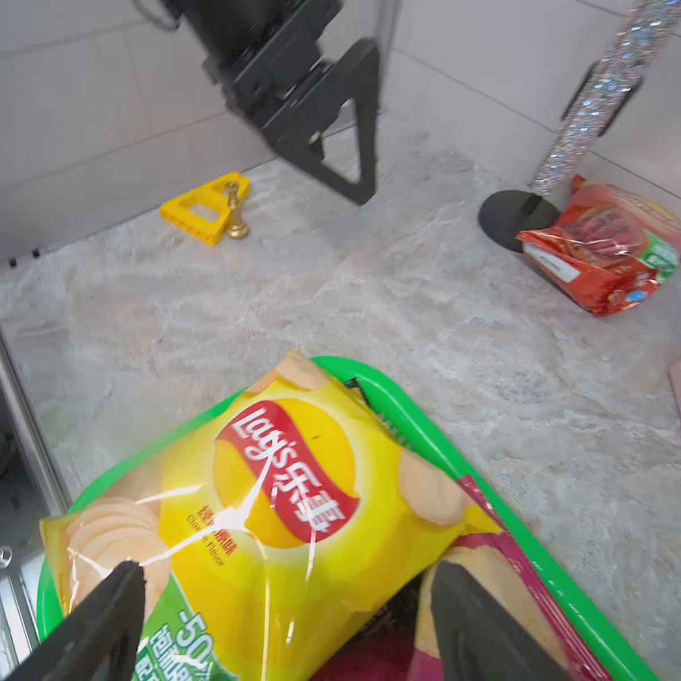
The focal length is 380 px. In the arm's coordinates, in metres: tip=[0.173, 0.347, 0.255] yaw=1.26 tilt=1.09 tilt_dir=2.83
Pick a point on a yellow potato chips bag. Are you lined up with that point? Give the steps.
Yellow potato chips bag: at (279, 521)
Where the gripper would land if lowered straight down: (290, 612)
Offset right in the picture ≈ -0.005 m
Offset up in the picture ≈ 0.035 m
Picture right, in the arm's axes = (cos(yaw), sin(yaw)) = (cos(1.26), sin(1.26)) = (0.306, 0.952)
Picture up, in the arm's axes = (-sin(yaw), cos(yaw)) = (-0.952, 0.306)
Move = offset right · picture right + offset up · picture up = -0.005 · (0.306, 0.952) + 0.035 · (-0.952, 0.306) = (-0.035, 0.006) m
Goal = tip + move = (0.173, 0.347) + (-0.035, 0.006) = (0.138, 0.353) m
Length of the move = √((-0.035)² + 0.006²) = 0.036 m
Lined up (within 0.02 m)? 0.036 ≥ 0.02, so no
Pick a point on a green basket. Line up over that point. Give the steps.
Green basket: at (389, 400)
Where the gripper would land if lowered straight down: (290, 612)
Offset right in the picture ≈ 0.075 m
Offset up in the picture ≈ 0.132 m
Picture right, in the arm's axes = (cos(yaw), sin(yaw)) = (cos(1.26), sin(1.26)) = (0.306, 0.952)
Picture up, in the arm's axes = (-sin(yaw), cos(yaw)) = (-0.952, 0.306)
Move = offset right · picture right + offset up · picture up = 0.075 · (0.306, 0.952) + 0.132 · (-0.952, 0.306) = (-0.103, 0.112) m
Goal = tip + move = (0.173, 0.347) + (-0.103, 0.112) = (0.070, 0.459) m
Length of the move = √((-0.103)² + 0.112²) = 0.152 m
Lined up before moving (within 0.02 m)? 0.152 ≥ 0.02, so no
